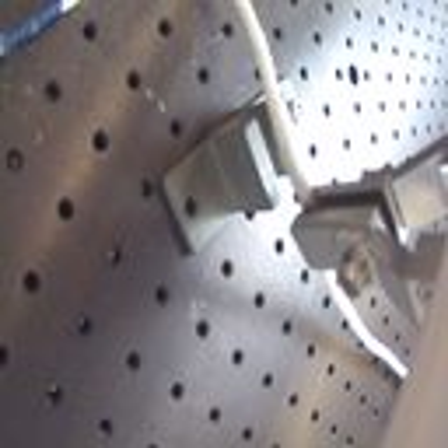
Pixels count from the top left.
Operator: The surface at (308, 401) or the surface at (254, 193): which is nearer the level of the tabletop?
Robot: the surface at (308, 401)
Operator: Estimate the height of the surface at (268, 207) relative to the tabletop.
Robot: ~26 mm
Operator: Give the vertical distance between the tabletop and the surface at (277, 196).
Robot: ~29 mm
